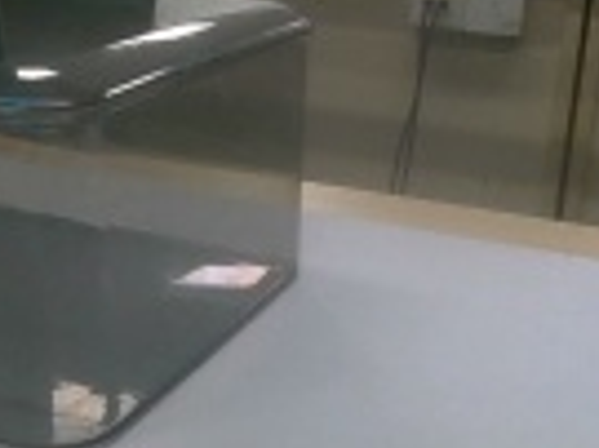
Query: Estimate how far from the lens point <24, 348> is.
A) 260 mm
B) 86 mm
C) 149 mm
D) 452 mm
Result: A
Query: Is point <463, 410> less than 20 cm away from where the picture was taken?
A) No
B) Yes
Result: A
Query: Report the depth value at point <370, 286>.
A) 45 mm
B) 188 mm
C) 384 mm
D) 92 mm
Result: C
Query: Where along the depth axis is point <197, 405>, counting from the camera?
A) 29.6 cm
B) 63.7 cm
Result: A
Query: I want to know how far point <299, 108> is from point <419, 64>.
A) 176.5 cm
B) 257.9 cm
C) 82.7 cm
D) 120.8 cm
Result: D
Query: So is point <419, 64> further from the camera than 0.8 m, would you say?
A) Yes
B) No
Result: A
